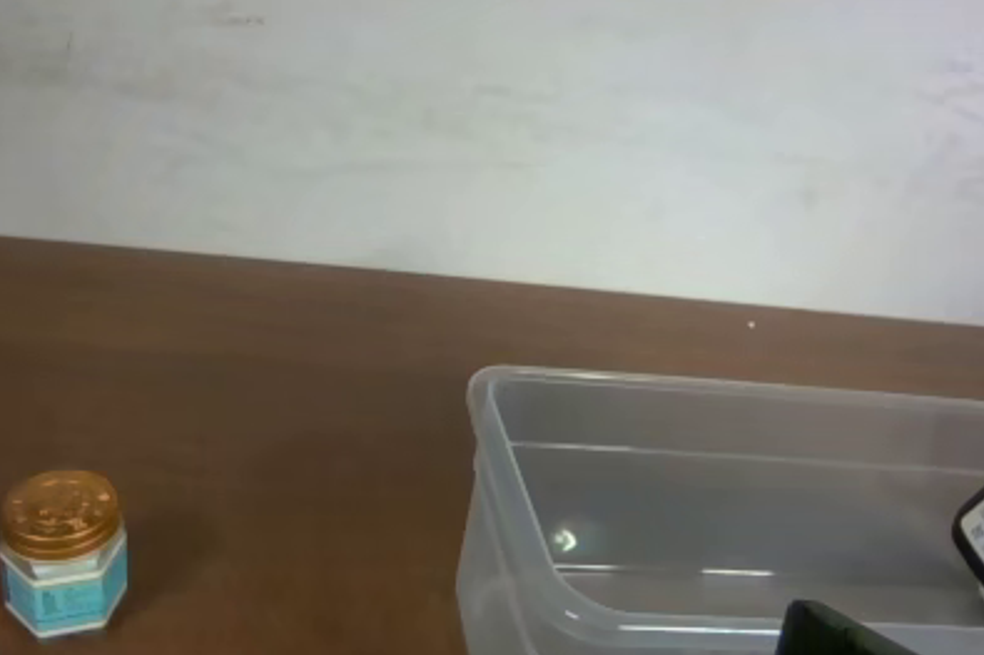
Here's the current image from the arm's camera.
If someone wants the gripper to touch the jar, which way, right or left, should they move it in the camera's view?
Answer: Left
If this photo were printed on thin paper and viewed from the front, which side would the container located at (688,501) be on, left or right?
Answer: Right
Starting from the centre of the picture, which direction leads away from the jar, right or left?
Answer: Right
